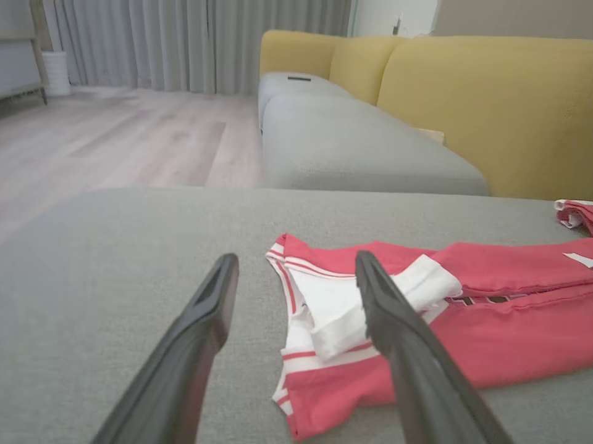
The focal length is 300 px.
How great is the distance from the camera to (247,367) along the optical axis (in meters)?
0.218

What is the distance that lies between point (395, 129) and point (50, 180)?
1420 mm

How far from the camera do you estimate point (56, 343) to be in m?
0.222

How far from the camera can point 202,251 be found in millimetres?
326

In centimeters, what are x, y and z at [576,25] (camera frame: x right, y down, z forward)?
(87.3, -61.7, 91.3)

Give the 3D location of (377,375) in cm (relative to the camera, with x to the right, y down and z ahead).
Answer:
(5.5, 10.5, 20.0)

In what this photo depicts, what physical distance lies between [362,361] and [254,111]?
2.914m

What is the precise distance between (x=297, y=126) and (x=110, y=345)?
0.858 metres

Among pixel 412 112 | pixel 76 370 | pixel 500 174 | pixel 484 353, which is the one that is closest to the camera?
pixel 76 370

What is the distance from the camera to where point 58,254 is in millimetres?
314

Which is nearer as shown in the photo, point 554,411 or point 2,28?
point 554,411

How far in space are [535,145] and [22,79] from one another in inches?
121.00

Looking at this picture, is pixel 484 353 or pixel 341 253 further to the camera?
pixel 341 253

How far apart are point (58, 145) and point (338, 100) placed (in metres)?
1.530

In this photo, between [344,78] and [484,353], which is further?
[344,78]

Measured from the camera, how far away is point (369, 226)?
0.396m

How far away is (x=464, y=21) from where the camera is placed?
4.806 feet

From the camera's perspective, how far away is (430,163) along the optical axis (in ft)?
2.567

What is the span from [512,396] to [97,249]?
407mm

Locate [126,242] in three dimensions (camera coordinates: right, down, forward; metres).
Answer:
(-0.191, 0.023, 0.335)

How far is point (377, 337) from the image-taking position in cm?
8.1

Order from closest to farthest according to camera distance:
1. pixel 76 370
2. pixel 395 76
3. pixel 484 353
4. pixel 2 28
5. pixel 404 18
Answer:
pixel 76 370 < pixel 484 353 < pixel 395 76 < pixel 404 18 < pixel 2 28

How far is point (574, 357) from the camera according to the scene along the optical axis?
0.231 m
